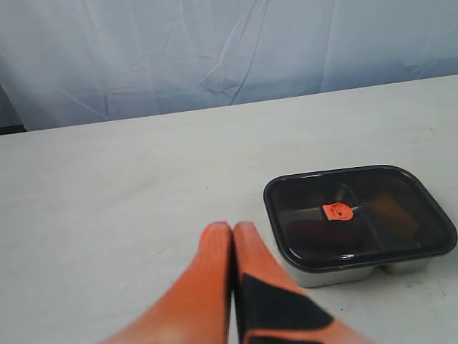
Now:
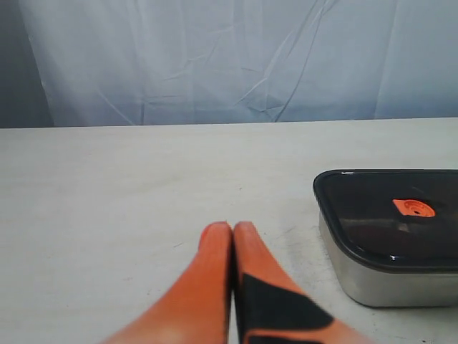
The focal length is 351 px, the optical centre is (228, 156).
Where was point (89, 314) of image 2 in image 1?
[101, 321]
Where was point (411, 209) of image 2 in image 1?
[335, 211]
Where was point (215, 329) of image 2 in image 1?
on the gripper
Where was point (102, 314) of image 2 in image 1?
[112, 320]
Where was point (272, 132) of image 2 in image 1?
[230, 118]
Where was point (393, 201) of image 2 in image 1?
[323, 206]
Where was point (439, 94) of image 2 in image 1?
[377, 61]
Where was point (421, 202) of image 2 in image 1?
[344, 204]
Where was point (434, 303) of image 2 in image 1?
[350, 280]
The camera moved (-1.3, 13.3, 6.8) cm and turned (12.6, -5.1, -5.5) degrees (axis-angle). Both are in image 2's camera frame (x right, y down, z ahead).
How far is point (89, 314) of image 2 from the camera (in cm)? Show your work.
In image 1: (101, 321)
Lens distortion: small
Corrected for the turn = (101, 321) rotated by (-12.6, 5.1, 5.5) degrees = (100, 406)
Shift in y = 406 − 314 = 92 px
Pixels from centre = 406 − 156 = 250 px
Depth = (focal length × move down − pixels from centre × move ahead) ÷ shift = (351 × 13.3 − 250 × 6.8) ÷ 92 = (4668.3 − 1700) ÷ 92 = 2968.3 ÷ 92 = 32.3 cm
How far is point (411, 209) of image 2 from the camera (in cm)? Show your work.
In image 1: (335, 211)
Lens distortion: small
Corrected for the turn = (335, 211) rotated by (-12.6, 5.1, 5.5) degrees = (368, 311)
Shift in y = 311 − 209 = 102 px
Pixels from centre = 311 − 156 = 155 px
Depth = (focal length × move down − pixels from centre × move ahead) ÷ shift = (351 × 13.3 − 155 × 6.8) ÷ 102 = (4668.3 − 1054) ÷ 102 = 3614.3 ÷ 102 = 35.4 cm
